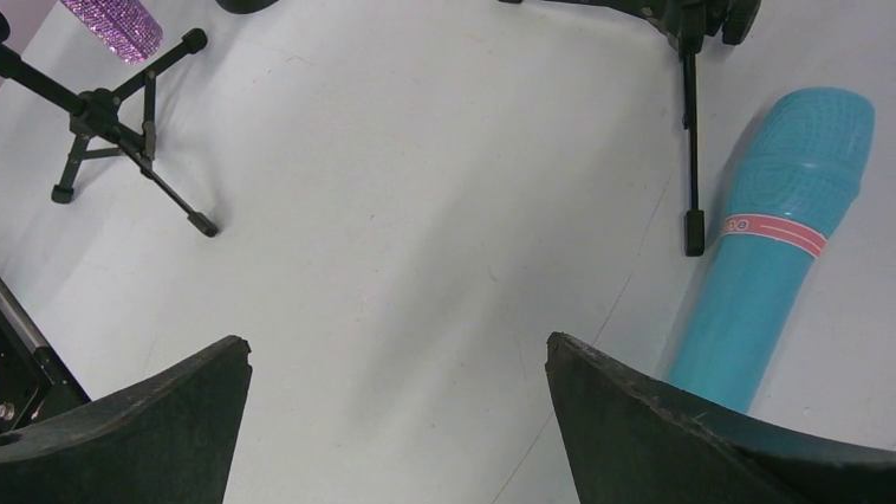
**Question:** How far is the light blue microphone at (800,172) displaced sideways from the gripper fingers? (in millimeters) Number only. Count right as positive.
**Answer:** +166

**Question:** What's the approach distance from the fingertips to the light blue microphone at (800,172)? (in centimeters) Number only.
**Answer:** 8.6

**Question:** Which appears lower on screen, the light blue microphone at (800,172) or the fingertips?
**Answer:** the fingertips

